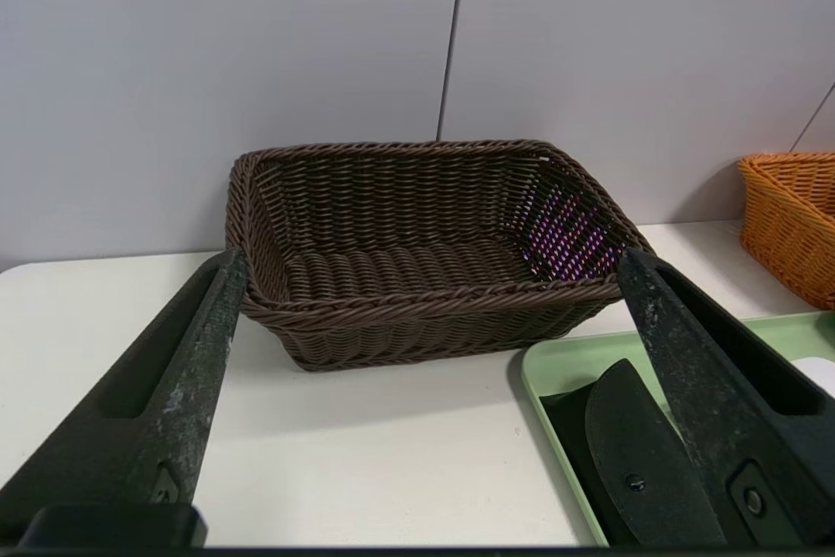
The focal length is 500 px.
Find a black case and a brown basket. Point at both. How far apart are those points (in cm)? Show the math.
Black case: pixel (632, 449), depth ≈ 30.8 cm
Brown basket: pixel (422, 248), depth ≈ 48.7 cm
Difference in the image plane ≈ 17.9 cm
Depth difference = 48.7 − 30.8 = 17.9 cm
Distance = √(difference in the image plane² + depth difference²) = √(17.9² + 17.9²) = 25.3 cm
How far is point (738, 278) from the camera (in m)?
0.506
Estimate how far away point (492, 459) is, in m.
0.335
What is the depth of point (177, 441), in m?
0.078
